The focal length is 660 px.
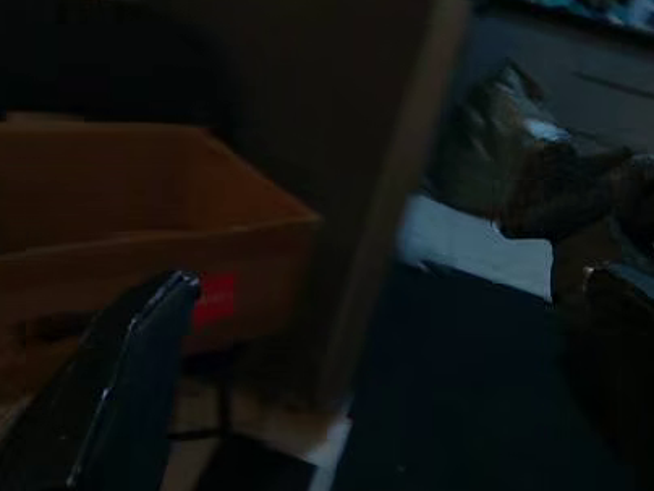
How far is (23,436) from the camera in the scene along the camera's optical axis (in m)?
0.07

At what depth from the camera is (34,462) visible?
0.07 metres

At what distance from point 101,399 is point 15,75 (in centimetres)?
95.7

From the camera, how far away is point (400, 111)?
40.27 inches

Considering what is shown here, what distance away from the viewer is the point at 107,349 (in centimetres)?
8.3

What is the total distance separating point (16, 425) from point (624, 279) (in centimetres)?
8.3

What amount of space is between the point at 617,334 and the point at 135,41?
0.98 meters

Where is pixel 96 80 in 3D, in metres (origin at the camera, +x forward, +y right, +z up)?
(0.947, -0.331, 0.239)

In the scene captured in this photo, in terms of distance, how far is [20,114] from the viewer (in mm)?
924

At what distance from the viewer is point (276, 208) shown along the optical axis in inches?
34.04

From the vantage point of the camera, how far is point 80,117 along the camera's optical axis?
956 mm

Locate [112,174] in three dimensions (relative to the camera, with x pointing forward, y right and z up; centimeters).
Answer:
(94.7, -30.4, 10.3)

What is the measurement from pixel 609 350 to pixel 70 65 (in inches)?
37.96

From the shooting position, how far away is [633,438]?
9.2 cm

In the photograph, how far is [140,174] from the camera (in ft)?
3.18

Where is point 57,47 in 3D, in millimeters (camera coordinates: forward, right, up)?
(923, -378, 279)
